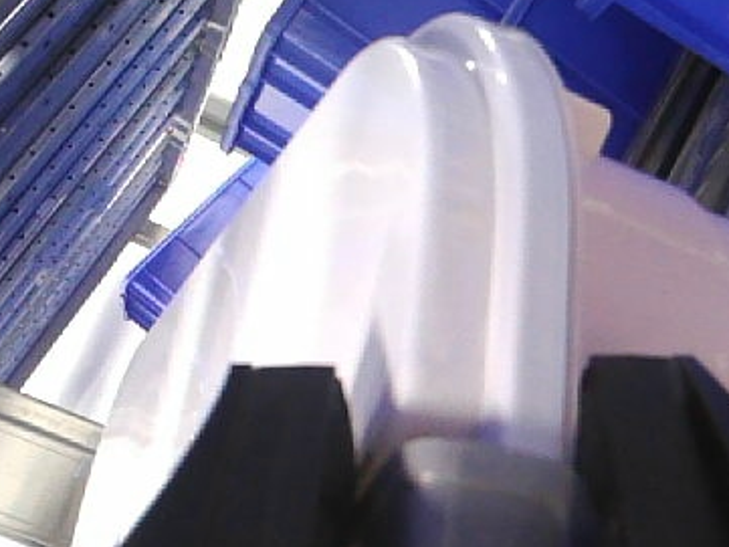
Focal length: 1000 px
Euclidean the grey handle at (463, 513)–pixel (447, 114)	5.2 centimeters.
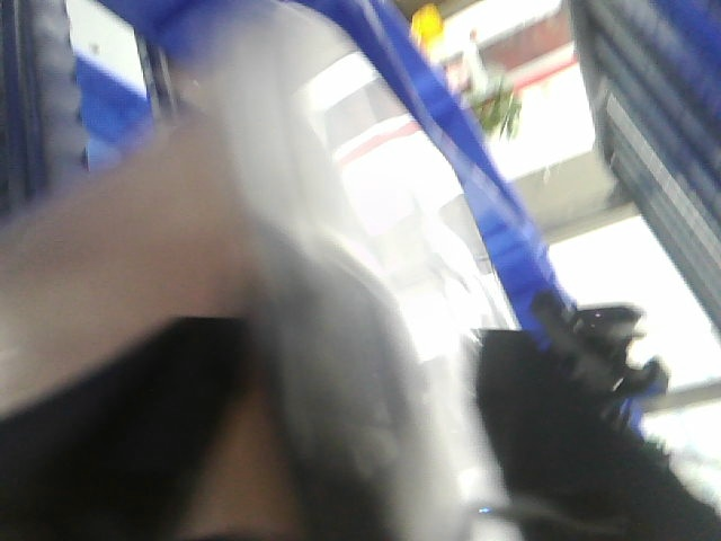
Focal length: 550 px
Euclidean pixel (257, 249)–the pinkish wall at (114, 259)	5.6 centimeters.
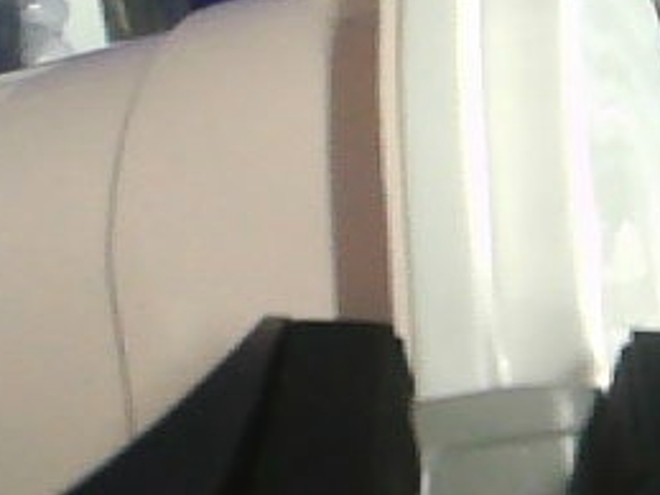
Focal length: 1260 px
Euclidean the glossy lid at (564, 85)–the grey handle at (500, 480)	4.3 centimeters.
